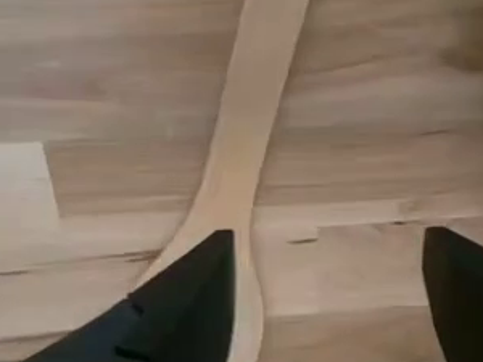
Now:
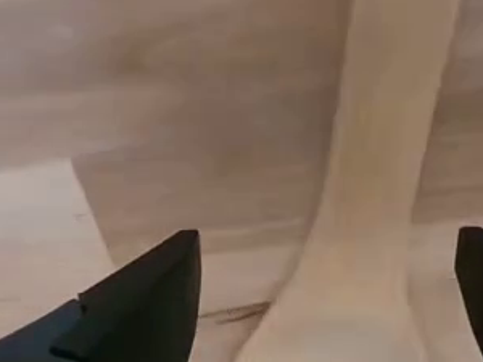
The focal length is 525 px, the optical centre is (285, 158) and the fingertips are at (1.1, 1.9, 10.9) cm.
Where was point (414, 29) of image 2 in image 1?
[260, 91]
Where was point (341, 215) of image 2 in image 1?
[211, 197]
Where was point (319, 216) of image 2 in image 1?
[198, 196]
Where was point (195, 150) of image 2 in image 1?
[123, 145]
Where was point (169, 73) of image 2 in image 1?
[114, 96]
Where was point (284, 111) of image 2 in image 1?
[179, 127]
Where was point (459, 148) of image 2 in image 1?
[283, 162]
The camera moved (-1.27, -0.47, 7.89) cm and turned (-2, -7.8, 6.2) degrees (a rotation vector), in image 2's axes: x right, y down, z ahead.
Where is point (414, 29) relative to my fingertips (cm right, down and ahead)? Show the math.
In image 1: (260, 91)
Lens distortion: small
Corrected for the turn = (260, 91) rotated by (2, 7.8, -6.2) degrees = (323, 71)
Shift in x = 323 - 414 = -91 px
Pixels from centre = 323 - 285 = 38 px
Depth = (focal length * move right - pixels from centre * move ahead) / shift = (525 * (-1.27) - 38 * 7.89) / (-91) = (-666.75 - 299.82) / (-91) = -966.57 / (-91) = 10.6 cm
Right of the camera = (x - centre x) * depth / focal length = (414 - 285) * 10.6 / 525 = 2.6 cm
Down from the camera = (y - centre y) * depth / focal length = (29 - 158) * 10.6 / 525 = -2.6 cm
From the fingertips = (right, down, depth) - fingertips = (2.6, -2.6, 10.6) - (1.1, 1.9, 10.9) = (1.5, -4.5, -0.3) cm
If I closed now, would that point be between the fingertips? no
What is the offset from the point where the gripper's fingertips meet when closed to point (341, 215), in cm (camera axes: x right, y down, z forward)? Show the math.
In image 1: (211, 197)
Lens distortion: small
Corrected for the turn = (211, 197) rotated by (2, 7.8, -6.2) degrees = (286, 182)
Shift in x = 286 - 341 = -55 px
Pixels from centre = 286 - 285 = 1 px
Depth = (focal length * move right - pixels from centre * move ahead) / shift = (525 * (-1.27) - 1 * 7.89) / (-55) = (-666.75 - 7.89) / (-55) = -674.64 / (-55) = 12.3 cm
Right of the camera = (x - centre x) * depth / focal length = (341 - 285) * 12.3 / 525 = 1.3 cm
Down from the camera = (y - centre y) * depth / focal length = (215 - 158) * 12.3 / 525 = 1.3 cm
From the fingertips = (right, down, depth) - fingertips = (1.3, 1.3, 12.3) - (1.1, 1.9, 10.9) = (0.2, -0.6, 1.4) cm
If I closed now, would that point be between the fingertips? maybe
